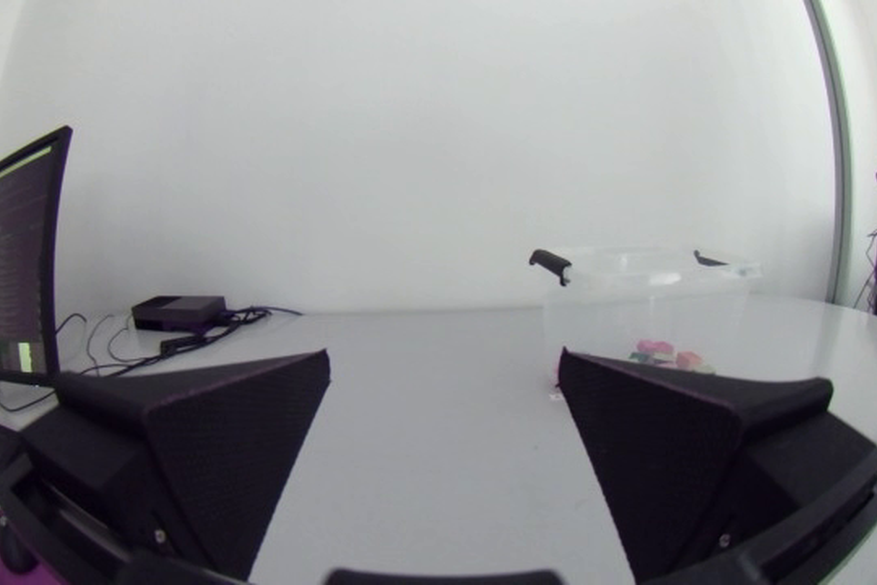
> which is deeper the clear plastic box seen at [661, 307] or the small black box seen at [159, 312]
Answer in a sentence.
The small black box is further away.
